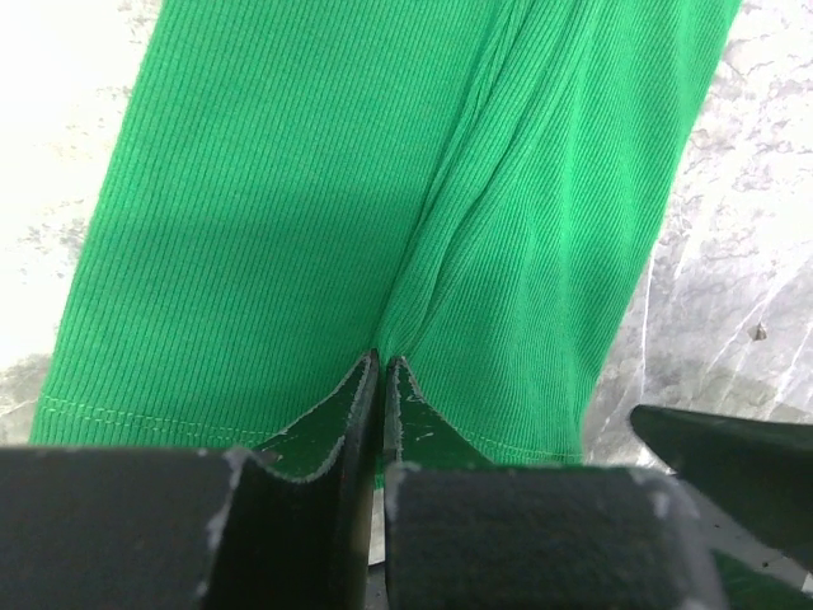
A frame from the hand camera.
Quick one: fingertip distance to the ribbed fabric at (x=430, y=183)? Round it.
6 centimetres
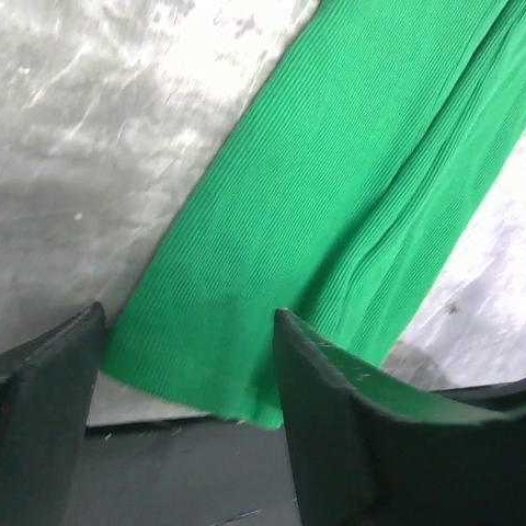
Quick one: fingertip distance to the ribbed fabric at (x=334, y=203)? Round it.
9 centimetres
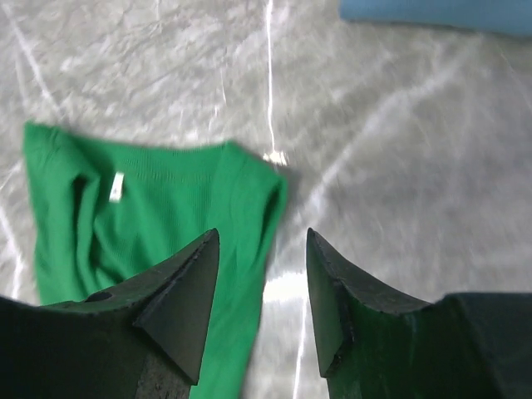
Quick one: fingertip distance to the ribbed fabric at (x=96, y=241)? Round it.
17 centimetres
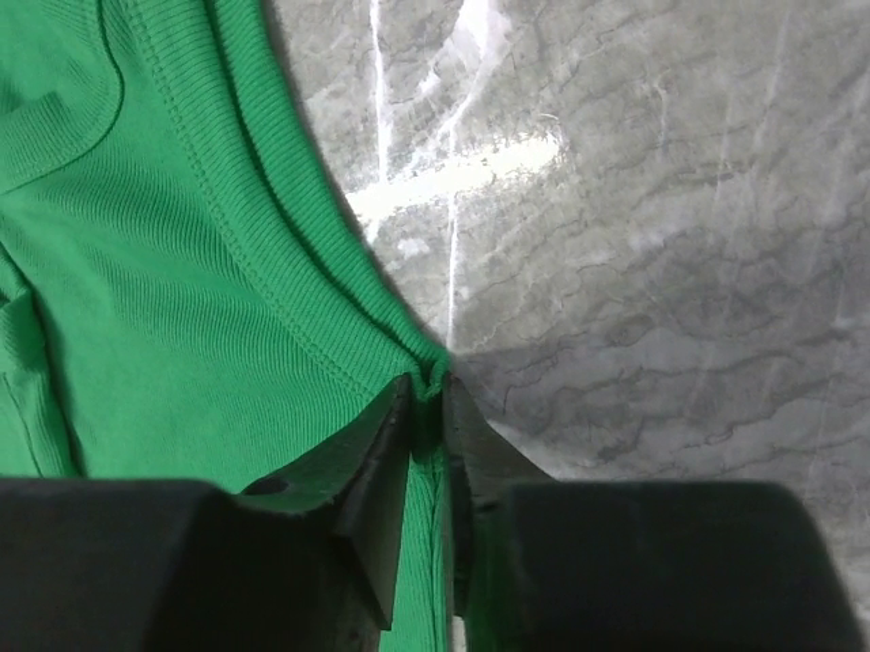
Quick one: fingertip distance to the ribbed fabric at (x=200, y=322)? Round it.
9 centimetres
